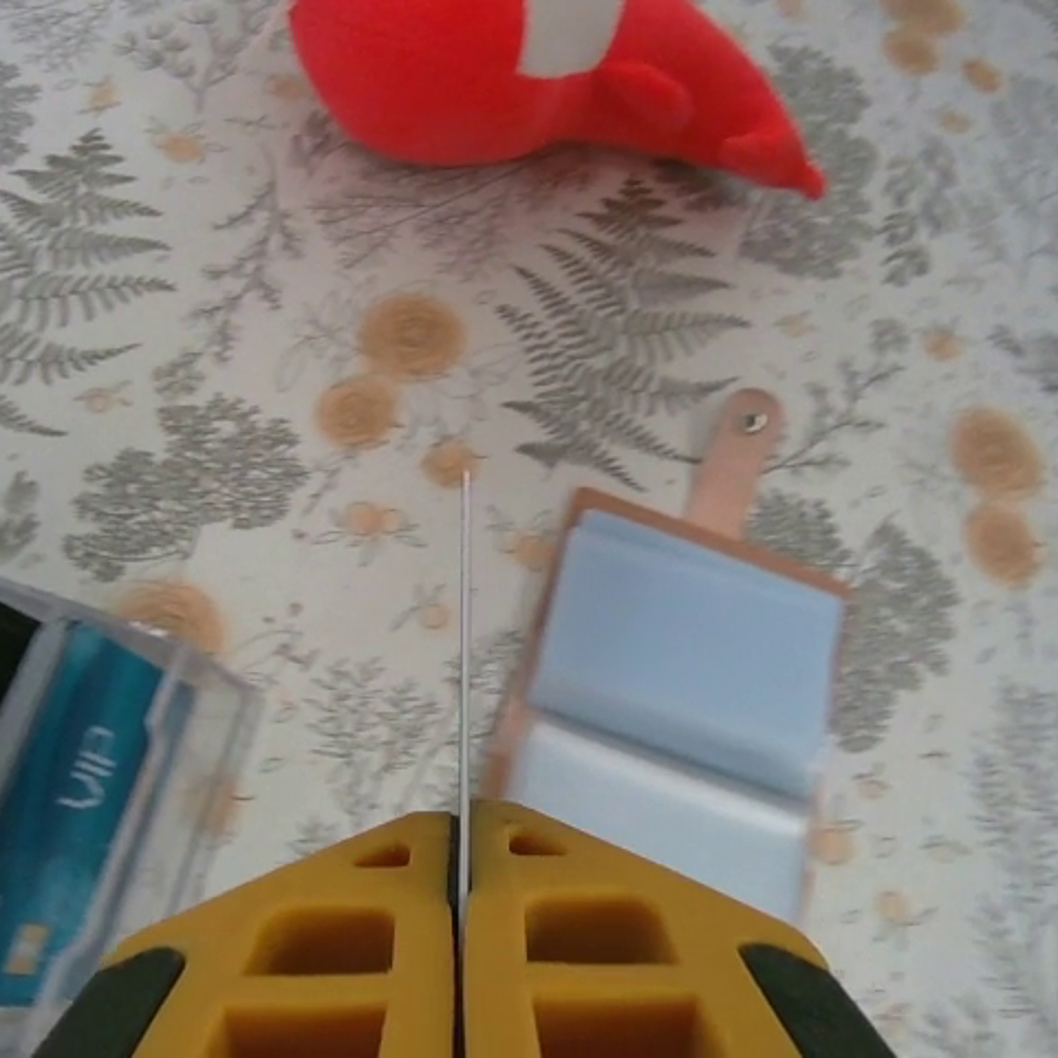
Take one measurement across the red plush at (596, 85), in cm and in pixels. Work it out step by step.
Physical size ~ 19.5 cm
Edges: (300, 60), (781, 101)
Apparent size = sqrt((781 - 300)**2 + (101 - 60)**2) = 483 px
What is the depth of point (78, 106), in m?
0.361
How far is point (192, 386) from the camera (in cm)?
31.3
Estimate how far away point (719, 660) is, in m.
0.283
